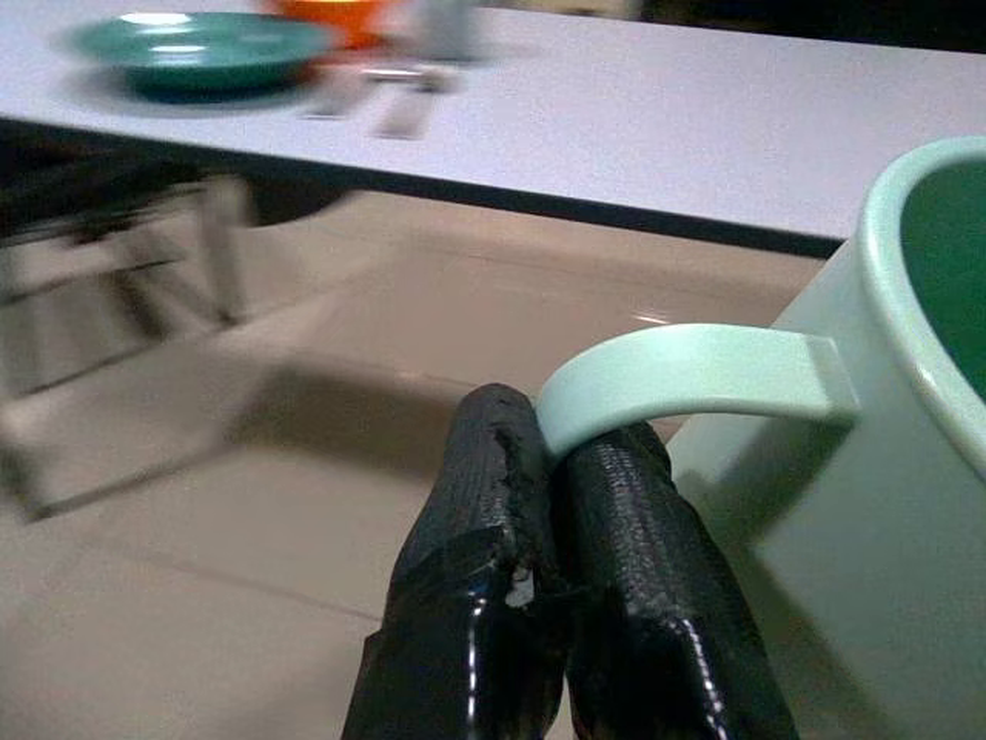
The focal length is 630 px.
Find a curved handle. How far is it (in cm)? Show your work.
Position in the image: (692, 384)
Opposite edges: (536, 401), (841, 361)
Span in pixels = √((841 − 536)² + (401 − 361)²) = 308 px
True span ≈ 3.6 cm
Depth = focal length × true span / span in pixels = 630 × 3.6 / 308 = 7.4 cm
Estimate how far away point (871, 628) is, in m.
0.08
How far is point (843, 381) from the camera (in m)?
0.07
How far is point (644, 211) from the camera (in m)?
0.35
